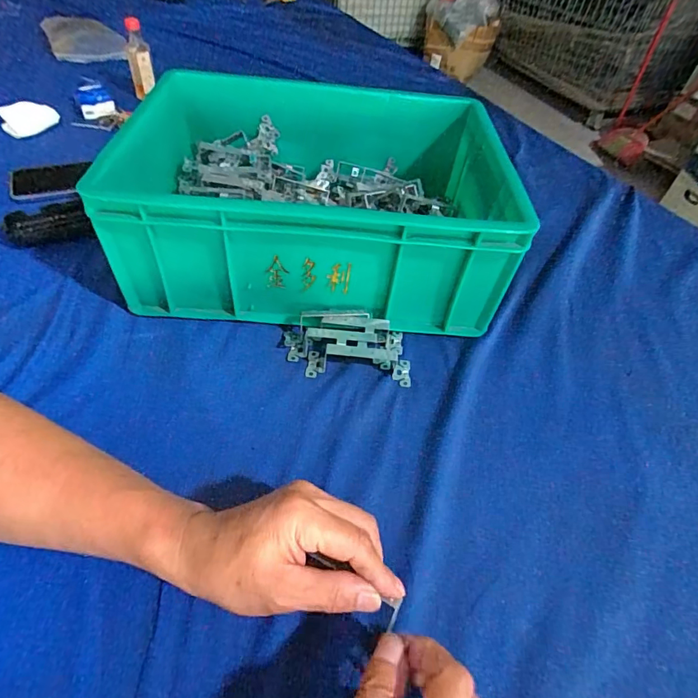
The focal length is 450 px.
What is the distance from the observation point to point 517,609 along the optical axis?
320 mm

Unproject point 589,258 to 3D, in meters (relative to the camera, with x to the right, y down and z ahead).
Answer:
(0.331, -0.124, 0.611)

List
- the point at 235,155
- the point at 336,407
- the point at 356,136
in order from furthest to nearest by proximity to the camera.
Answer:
the point at 356,136 → the point at 235,155 → the point at 336,407

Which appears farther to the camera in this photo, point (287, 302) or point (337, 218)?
point (287, 302)

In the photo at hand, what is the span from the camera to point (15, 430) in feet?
1.008

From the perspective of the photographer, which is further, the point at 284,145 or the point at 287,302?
the point at 284,145

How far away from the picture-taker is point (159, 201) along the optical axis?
14.53 inches

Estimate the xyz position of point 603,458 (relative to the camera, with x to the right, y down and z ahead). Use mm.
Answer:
(236, 101, 413)

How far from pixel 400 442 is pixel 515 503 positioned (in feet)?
0.358

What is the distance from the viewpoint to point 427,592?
31.7 centimetres

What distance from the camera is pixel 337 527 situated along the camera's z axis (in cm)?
27.0

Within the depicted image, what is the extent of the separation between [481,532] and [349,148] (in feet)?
1.721

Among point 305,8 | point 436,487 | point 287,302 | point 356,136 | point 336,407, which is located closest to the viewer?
point 436,487

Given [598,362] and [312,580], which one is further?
[598,362]

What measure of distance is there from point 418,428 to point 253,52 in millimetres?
1259

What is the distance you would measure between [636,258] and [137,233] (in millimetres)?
631

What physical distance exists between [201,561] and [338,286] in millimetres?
278

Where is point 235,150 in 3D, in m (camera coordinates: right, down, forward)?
(-0.141, -0.247, 0.553)

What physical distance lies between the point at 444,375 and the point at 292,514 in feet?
0.808

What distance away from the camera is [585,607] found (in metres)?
0.325

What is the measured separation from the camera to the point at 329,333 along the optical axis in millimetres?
444

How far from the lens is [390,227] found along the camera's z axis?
391 mm

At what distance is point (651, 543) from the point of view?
359 mm
